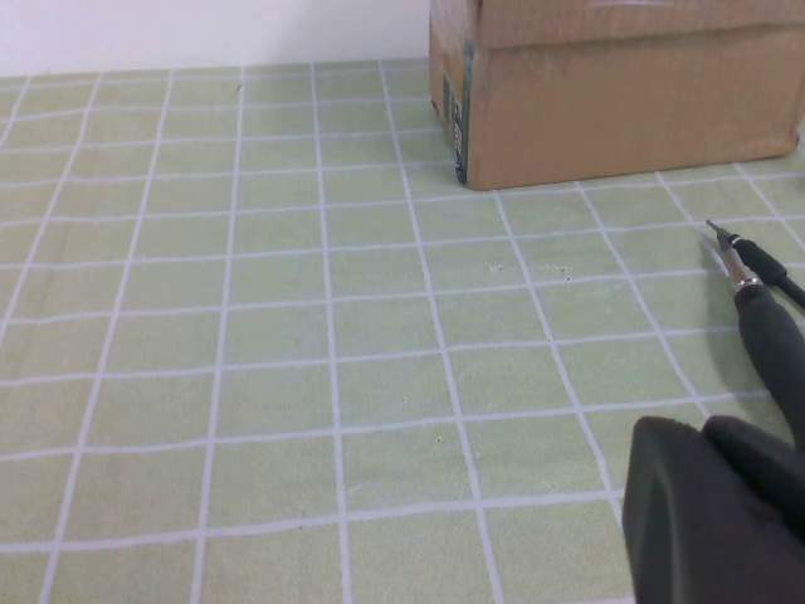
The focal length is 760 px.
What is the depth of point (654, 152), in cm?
43.2
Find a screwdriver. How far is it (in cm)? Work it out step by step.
Location: (772, 339)
Edge pixels: (746, 350), (796, 325)
Size in the image = sqrt((796 - 746)^2 + (350 - 325)^2) = 56 px
Physical size: about 2.2 cm
Depth = focal length * physical size / size in the image = 760 * 2.2 / 56 = 29.9 cm
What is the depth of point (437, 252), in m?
0.39
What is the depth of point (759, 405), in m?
0.31
